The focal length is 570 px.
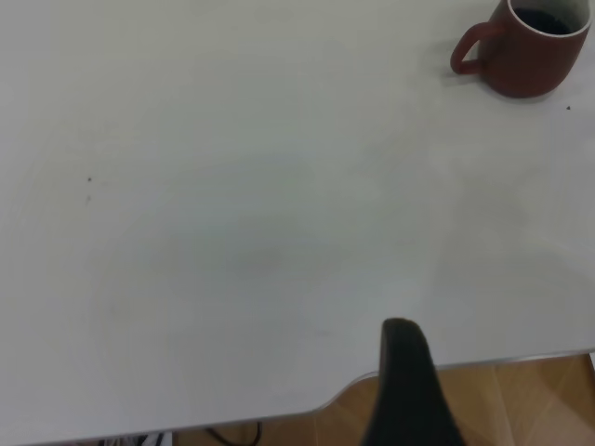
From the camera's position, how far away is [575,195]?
1.771 ft

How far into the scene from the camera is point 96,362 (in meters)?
0.47

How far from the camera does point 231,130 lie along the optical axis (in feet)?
1.88

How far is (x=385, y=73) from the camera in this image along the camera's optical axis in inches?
23.80

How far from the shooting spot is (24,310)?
493 millimetres

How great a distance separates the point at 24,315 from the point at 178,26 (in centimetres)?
34.6

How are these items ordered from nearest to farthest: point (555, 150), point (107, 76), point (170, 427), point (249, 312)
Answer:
point (170, 427) < point (249, 312) < point (555, 150) < point (107, 76)

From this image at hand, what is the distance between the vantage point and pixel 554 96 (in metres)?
0.59

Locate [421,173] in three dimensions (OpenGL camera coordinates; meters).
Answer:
(0.114, 0.055, -0.551)

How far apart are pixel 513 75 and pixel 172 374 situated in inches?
16.56

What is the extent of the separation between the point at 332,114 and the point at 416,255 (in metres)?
0.17

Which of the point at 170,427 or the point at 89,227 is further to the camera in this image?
the point at 89,227

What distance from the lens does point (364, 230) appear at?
1.722 ft

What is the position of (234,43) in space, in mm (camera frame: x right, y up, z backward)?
(-75, 204, -623)

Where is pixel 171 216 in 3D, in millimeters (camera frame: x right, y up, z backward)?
(-124, 13, -532)

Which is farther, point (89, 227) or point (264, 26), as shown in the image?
point (264, 26)

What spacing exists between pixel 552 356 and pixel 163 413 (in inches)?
12.60

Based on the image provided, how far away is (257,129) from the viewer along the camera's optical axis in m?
0.57

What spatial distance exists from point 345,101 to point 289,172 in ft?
0.34

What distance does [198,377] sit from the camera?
0.47 m

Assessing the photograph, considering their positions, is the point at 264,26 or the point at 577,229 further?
the point at 264,26

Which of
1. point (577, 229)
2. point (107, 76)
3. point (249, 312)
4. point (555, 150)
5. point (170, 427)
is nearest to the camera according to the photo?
point (170, 427)

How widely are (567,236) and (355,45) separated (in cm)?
29.4
